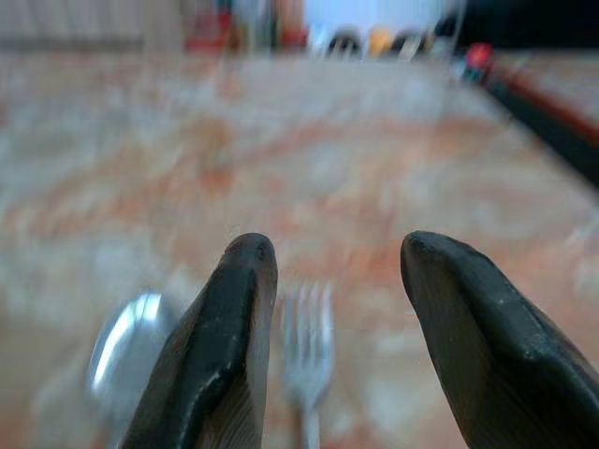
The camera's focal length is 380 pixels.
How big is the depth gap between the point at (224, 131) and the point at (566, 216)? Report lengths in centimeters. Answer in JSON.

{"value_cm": 13.6}

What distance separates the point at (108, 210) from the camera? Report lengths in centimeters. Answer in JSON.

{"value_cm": 29.2}

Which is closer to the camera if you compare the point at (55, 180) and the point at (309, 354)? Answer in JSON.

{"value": "point at (309, 354)"}

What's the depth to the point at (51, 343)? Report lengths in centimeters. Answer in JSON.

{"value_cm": 19.1}

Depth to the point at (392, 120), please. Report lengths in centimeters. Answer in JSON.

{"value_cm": 45.8}

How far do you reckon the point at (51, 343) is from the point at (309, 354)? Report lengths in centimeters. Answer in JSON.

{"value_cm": 13.0}

